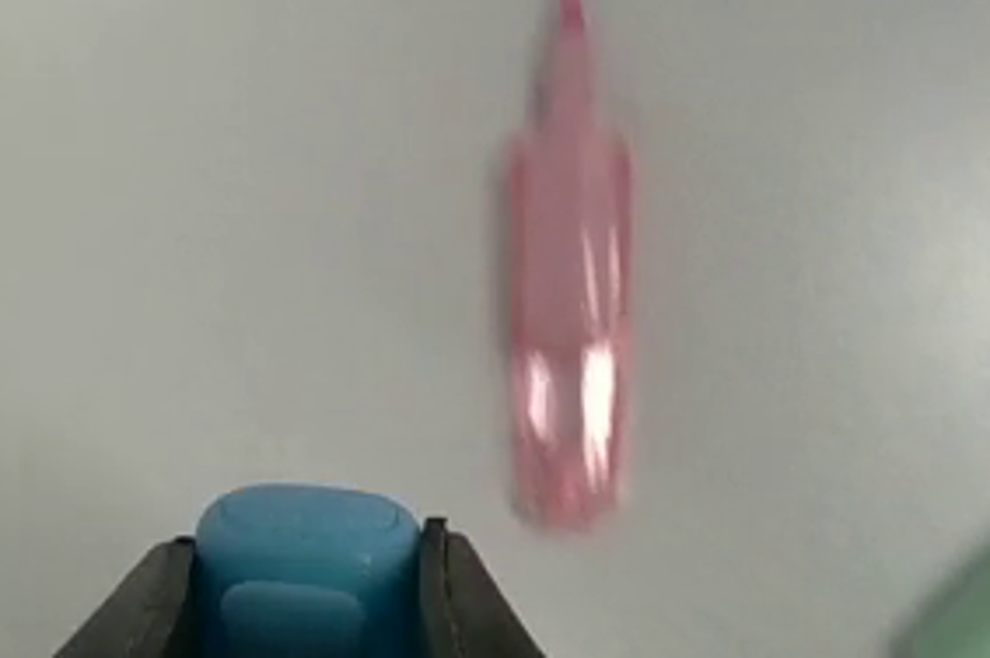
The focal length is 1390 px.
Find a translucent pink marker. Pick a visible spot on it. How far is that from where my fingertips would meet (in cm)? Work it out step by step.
Where the fingertips would meet: pixel (315, 571), depth ≈ 14.9 cm
Translucent pink marker: pixel (571, 162), depth ≈ 31.4 cm
Ahead = object depth − fingertip depth = 31.4 − 14.9 = 16.5 cm
Right of the fingertips ≈ 5.2 cm
Down from the fingertips ≈ -7.1 cm
Straight-line distance = √(ahead² + right² + down²) = √(16.5² + 5.2² + (-7.1)²) = 18.7 cm
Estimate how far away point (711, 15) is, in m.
0.314
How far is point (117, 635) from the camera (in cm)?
11.4
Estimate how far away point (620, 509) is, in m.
0.308
